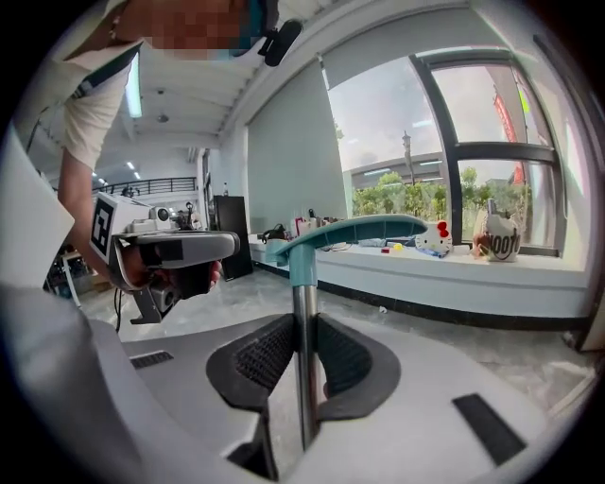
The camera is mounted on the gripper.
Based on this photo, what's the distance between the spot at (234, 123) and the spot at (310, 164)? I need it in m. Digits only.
2.08

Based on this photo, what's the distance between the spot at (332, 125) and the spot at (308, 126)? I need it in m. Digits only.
0.32

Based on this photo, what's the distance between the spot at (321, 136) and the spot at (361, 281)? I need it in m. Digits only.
1.41

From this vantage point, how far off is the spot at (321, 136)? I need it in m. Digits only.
1.27

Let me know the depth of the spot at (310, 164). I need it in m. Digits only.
1.41

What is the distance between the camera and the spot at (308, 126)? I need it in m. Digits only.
1.35

